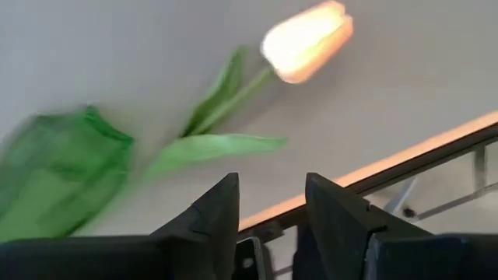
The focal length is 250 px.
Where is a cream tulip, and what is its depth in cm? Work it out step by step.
Position in the image: (306, 40)
Opposite edges: (292, 16), (326, 61)
Size in the image = sqrt((326 - 292)**2 + (61 - 16)**2) = 56 px
Actual size ~ 3.2 cm
Depth = focal length * actual size / size in the image = 250 * 3.2 / 56 = 14.3 cm
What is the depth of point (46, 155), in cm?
15.5
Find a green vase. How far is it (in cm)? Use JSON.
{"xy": [57, 175], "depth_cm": 16.0}
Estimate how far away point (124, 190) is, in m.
0.20
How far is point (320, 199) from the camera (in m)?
0.09
